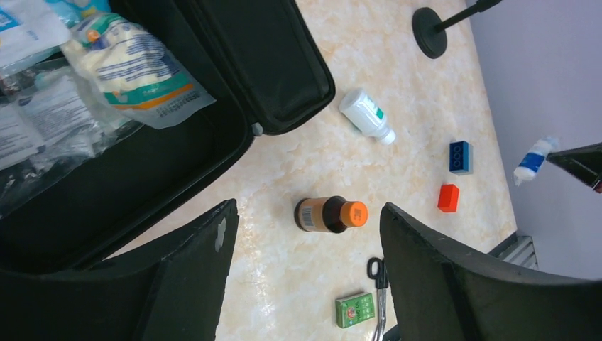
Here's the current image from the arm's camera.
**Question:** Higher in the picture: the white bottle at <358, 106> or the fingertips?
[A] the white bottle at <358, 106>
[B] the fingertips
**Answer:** [A] the white bottle at <358, 106>

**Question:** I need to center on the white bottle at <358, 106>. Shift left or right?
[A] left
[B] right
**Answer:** [B] right

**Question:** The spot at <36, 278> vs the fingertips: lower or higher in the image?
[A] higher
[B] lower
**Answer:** [B] lower

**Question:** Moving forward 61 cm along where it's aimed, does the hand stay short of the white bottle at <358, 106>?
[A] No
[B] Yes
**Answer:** [A] No

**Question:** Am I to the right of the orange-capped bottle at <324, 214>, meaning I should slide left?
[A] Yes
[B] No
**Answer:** [B] No

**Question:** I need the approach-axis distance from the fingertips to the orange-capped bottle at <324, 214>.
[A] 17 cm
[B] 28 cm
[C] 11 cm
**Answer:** [C] 11 cm

